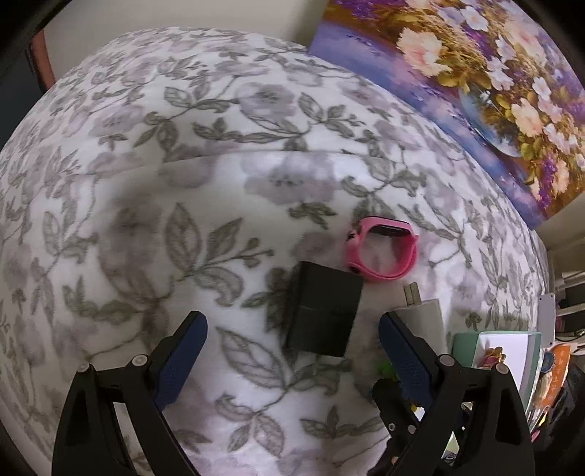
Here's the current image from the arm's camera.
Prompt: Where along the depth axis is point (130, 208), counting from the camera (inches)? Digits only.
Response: 5.3

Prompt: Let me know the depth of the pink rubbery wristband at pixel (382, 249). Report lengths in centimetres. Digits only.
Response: 17.2

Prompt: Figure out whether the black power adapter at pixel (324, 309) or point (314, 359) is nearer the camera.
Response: black power adapter at pixel (324, 309)

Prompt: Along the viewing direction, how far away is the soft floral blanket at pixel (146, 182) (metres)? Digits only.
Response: 0.140

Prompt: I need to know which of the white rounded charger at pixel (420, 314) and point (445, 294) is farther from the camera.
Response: point (445, 294)

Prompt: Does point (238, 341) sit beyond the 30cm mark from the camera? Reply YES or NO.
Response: NO

